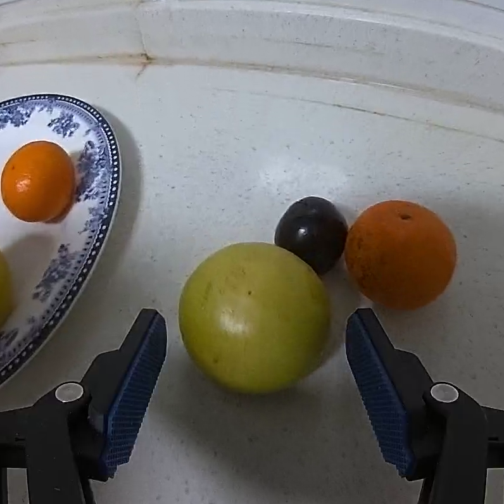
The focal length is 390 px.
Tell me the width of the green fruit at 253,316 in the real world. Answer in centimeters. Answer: Approximately 4.5 centimeters
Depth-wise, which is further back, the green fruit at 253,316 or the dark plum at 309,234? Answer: The dark plum
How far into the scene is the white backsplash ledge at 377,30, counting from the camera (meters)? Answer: Approximately 0.201 meters
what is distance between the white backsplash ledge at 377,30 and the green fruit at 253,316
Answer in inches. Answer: Approximately 7.1 inches
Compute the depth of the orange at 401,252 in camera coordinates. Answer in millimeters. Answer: Approximately 122 millimeters
